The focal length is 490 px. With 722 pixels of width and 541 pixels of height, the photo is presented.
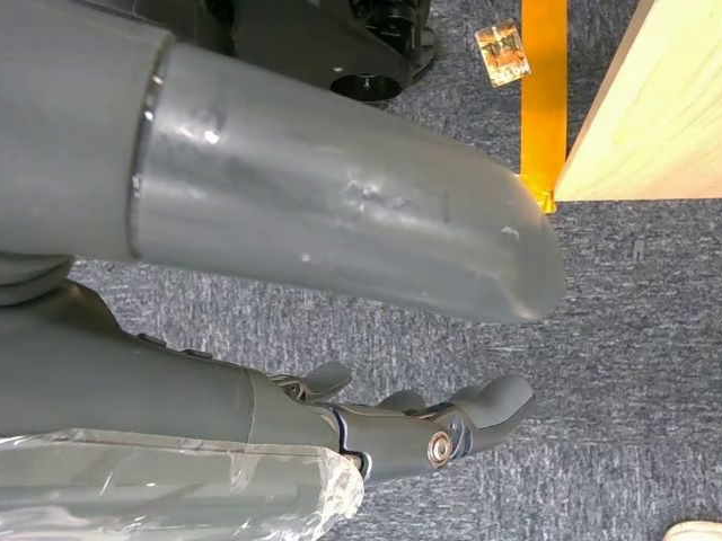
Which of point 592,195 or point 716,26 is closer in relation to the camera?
point 716,26

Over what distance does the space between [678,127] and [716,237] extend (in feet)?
1.180

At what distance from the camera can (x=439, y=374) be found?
28.29 inches

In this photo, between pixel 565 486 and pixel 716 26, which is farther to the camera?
pixel 565 486

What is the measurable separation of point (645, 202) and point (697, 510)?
429mm

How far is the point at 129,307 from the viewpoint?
868 mm

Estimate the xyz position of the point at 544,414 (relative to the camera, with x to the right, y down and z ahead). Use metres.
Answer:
(0.264, 0.207, 0.675)

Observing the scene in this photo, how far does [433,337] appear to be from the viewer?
2.372ft

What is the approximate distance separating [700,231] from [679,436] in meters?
0.285

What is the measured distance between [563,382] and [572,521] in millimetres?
195

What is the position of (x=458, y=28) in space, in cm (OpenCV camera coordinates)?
(15.1, -37.3, 74.0)

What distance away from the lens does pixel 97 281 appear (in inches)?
35.05

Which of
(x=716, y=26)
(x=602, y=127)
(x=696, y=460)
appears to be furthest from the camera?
(x=696, y=460)

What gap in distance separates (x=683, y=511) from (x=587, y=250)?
0.380 metres

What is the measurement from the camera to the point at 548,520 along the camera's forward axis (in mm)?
664

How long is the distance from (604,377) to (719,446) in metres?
0.175

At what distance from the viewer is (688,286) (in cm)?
63.2

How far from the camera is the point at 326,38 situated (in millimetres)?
272

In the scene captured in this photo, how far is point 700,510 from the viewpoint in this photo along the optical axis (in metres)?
0.615

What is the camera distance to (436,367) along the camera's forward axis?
720 mm

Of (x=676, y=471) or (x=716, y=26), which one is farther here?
(x=676, y=471)

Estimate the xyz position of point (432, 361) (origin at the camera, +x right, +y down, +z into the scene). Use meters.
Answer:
(0.109, 0.136, 0.722)

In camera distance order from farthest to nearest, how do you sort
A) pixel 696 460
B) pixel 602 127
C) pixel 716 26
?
pixel 696 460, pixel 602 127, pixel 716 26
